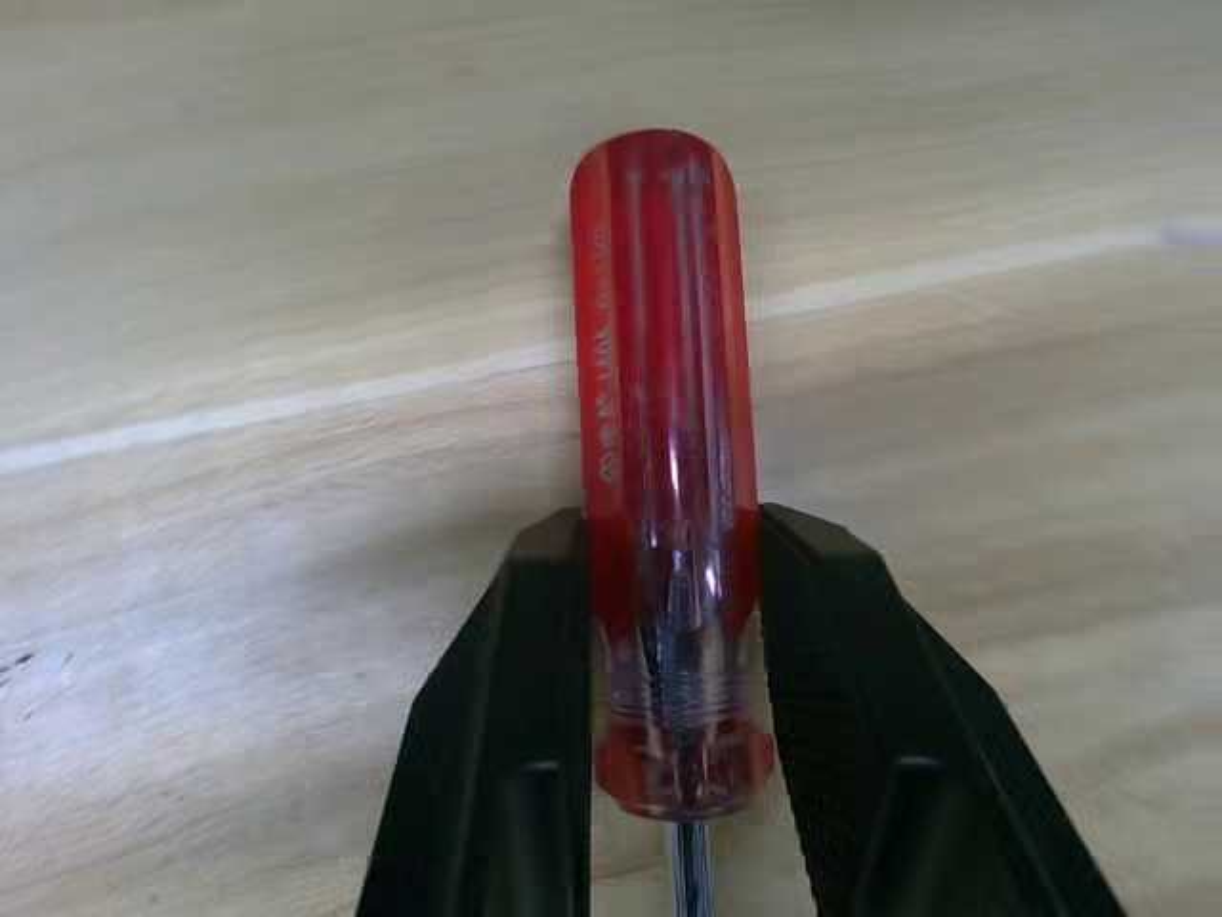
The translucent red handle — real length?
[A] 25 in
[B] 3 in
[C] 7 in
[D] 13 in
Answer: B
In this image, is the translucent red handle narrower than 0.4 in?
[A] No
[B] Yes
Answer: A
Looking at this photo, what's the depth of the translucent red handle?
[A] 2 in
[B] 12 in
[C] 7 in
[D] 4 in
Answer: D
